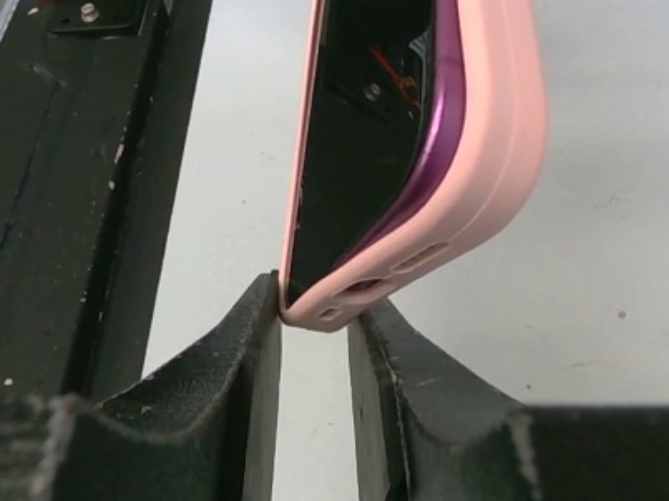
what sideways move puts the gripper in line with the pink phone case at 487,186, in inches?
right 0.9
